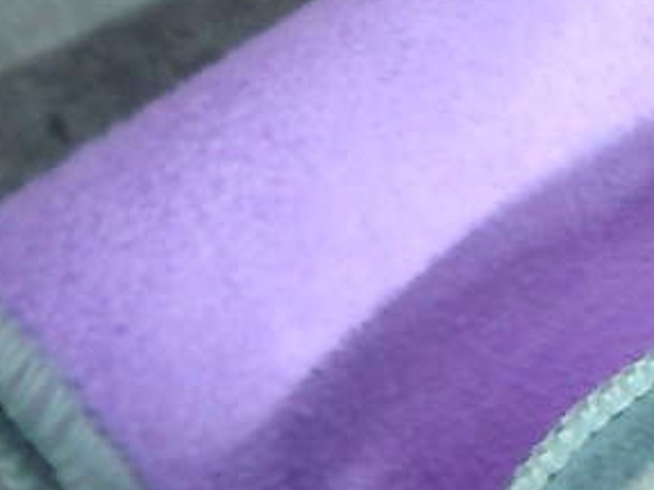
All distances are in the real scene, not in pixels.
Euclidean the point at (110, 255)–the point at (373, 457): 4.8 cm
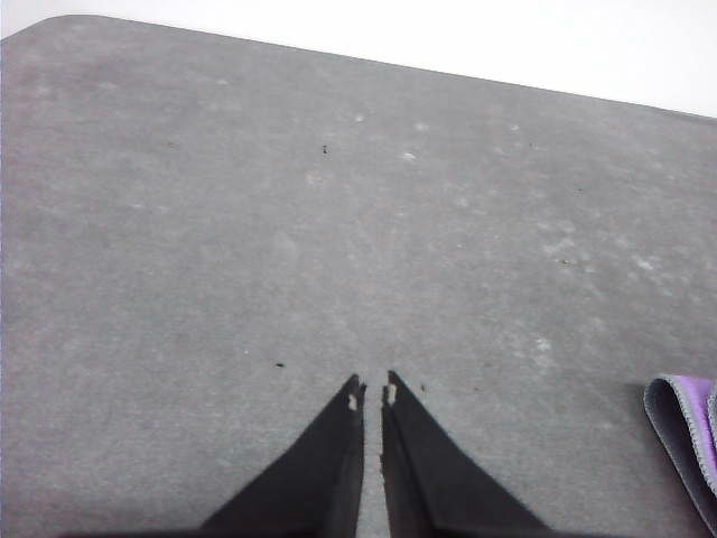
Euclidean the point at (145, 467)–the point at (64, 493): 2.8 cm
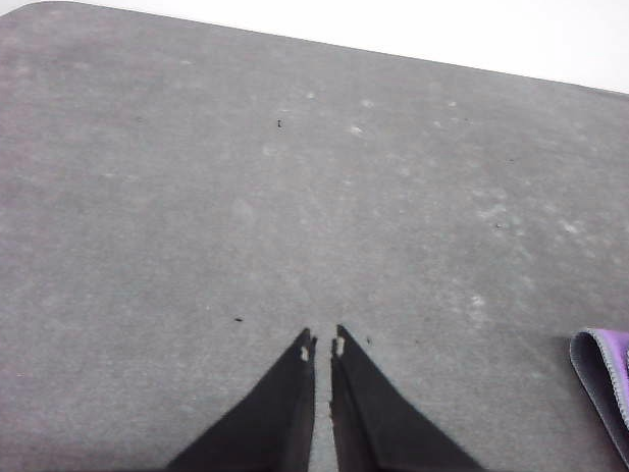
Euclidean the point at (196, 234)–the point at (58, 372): 11.7 cm
